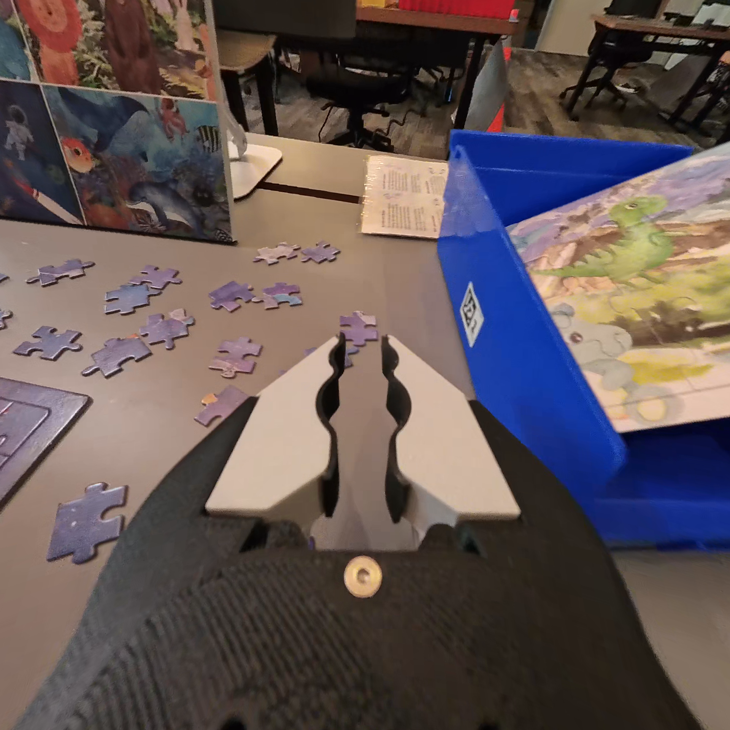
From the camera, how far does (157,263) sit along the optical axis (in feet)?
0.954

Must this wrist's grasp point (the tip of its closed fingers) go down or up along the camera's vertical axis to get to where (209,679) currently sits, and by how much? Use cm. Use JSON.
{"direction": "down", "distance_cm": 5.5}

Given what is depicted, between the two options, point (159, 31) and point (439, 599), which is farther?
point (159, 31)

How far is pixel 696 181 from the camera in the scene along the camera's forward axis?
0.236 meters

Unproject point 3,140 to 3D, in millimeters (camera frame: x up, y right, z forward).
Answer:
(205, -329, 279)

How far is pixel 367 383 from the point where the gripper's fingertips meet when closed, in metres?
0.076

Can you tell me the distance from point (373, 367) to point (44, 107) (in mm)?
364

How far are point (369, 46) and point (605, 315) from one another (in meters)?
1.751

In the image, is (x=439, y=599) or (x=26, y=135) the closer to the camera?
(x=439, y=599)

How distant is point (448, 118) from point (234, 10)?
11.371 feet

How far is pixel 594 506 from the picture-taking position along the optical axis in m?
0.130

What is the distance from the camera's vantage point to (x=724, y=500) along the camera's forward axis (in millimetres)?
185

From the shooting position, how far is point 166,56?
0.242m

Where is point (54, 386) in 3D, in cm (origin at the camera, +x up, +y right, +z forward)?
(-1.5, -20.9, 20.6)

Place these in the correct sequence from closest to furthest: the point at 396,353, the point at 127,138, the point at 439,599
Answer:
the point at 439,599 → the point at 396,353 → the point at 127,138

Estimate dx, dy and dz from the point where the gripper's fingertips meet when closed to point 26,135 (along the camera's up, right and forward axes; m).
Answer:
(0.193, -0.306, 0.124)

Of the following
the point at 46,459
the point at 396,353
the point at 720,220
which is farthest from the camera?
the point at 720,220

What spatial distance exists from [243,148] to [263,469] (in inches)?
19.49

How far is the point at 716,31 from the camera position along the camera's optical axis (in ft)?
8.009

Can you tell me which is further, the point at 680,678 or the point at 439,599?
the point at 680,678

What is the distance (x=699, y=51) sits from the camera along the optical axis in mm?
2642

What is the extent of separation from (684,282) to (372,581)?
0.875ft

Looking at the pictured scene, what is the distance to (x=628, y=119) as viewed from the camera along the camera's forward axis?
3.086 m

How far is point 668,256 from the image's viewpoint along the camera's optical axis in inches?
8.33

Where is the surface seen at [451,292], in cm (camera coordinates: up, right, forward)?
(6.5, 7.8, 27.6)

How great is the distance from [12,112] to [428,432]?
1.462 ft

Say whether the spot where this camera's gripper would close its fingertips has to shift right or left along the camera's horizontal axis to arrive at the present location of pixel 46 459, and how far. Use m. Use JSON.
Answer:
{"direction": "left", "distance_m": 0.186}
